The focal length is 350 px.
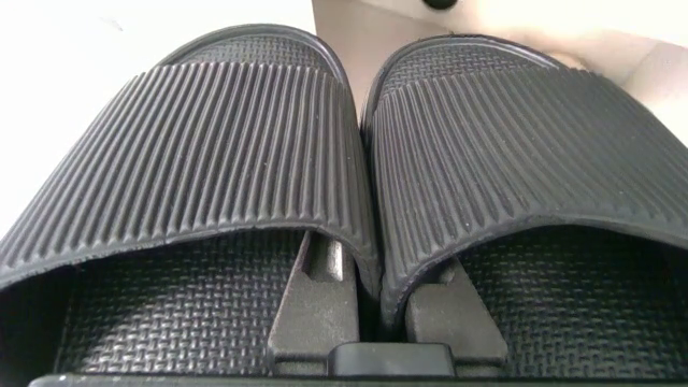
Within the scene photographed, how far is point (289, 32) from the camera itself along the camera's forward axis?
146 mm

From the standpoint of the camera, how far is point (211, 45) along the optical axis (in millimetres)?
144

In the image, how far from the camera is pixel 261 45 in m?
0.143

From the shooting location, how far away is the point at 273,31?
0.148 m

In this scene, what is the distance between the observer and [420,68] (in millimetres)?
140

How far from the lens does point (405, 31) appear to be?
1.784ft

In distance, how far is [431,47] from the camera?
0.148m
